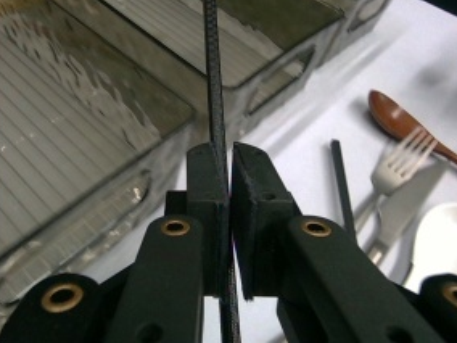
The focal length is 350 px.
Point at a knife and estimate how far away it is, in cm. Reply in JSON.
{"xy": [399, 208], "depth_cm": 25.6}
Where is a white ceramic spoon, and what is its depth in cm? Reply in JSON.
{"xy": [454, 242], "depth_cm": 23.5}
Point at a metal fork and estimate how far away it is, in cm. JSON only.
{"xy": [398, 165], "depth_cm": 28.5}
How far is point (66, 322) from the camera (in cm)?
5.2
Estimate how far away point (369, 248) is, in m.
0.231
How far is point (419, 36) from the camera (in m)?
0.431
